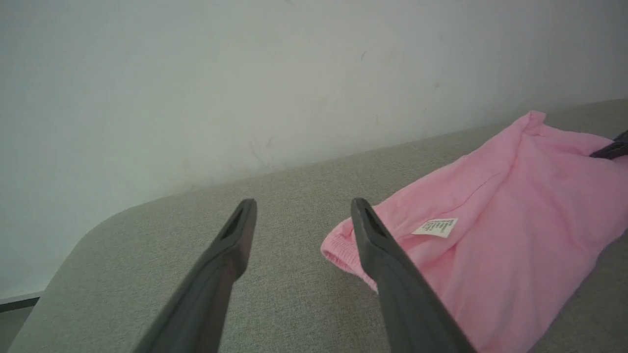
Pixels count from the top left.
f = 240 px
Q: Depth reading at point (95, 27)? Say it as you would aloud.
A: Thirty-two centimetres.
Q: Compute the depth of the pale wall at pixel (245, 74) in camera coordinates. Say it as you would aloud.
A: Forty centimetres.
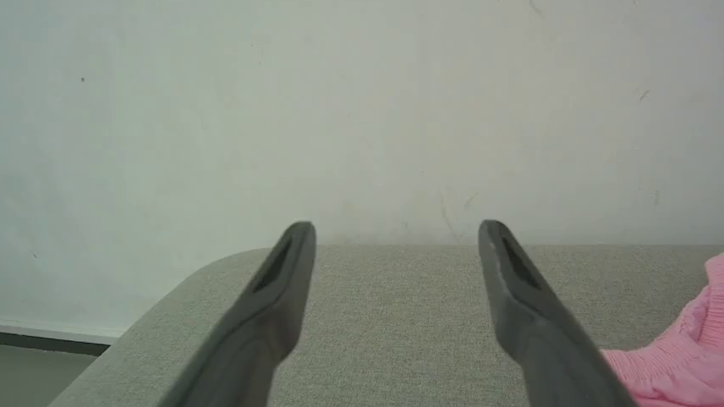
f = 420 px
Q: Depth reading at point (342, 349)? Say it as you would aloud.
A: Thirty-two centimetres.
Q: Compute the depth of the wall at pixel (381, 48) in camera coordinates. Say it as you would aloud.
A: Forty-seven centimetres.
